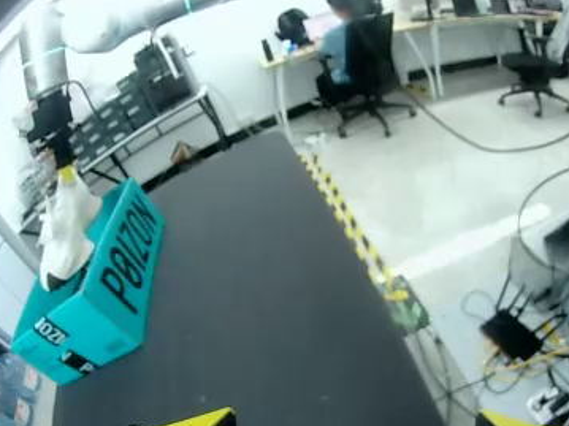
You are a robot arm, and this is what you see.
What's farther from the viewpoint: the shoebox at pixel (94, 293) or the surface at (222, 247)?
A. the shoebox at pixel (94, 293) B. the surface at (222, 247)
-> B.
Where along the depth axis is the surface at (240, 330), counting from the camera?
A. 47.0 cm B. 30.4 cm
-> A.
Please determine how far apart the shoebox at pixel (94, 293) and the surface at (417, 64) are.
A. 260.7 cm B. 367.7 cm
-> B.
